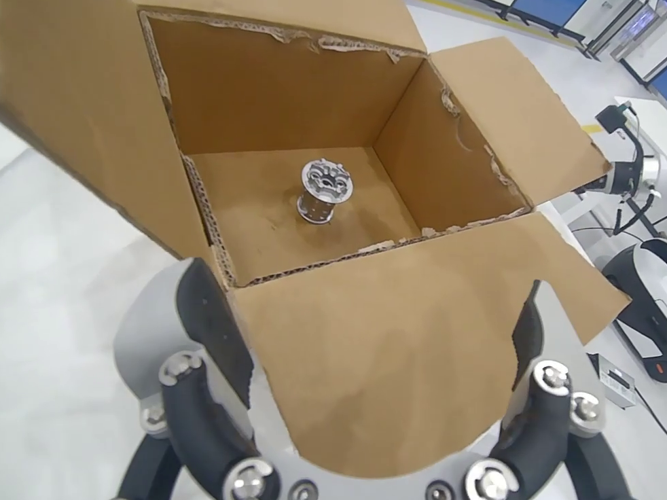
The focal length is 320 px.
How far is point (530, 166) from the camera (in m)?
0.35
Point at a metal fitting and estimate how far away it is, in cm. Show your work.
Position in the image: (327, 184)
Edge pixels: (320, 223), (330, 161)
Apparent span = sqrt((330 - 320)^2 + (223 - 161)^2) = 63 px
Actual span ≈ 7.2 cm
Depth = focal length * actual span / apparent span = 320 * 7.2 / 63 = 36.6 cm
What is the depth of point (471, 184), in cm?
38.1
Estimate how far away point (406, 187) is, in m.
0.46
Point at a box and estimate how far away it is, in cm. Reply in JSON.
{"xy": [251, 54], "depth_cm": 29.3}
